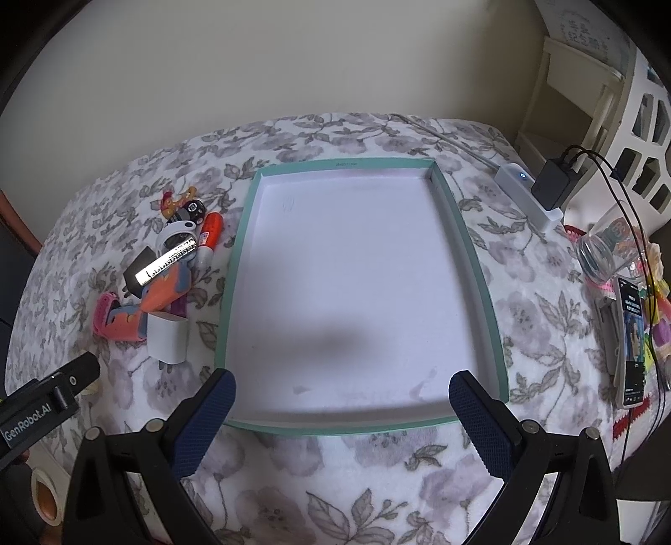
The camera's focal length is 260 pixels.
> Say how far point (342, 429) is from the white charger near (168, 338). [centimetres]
about 17.2 cm
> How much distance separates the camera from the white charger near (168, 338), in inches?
about 7.8 in
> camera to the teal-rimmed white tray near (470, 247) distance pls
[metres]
about 0.228 m
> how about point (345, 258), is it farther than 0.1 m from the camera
yes
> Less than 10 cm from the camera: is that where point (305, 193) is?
no
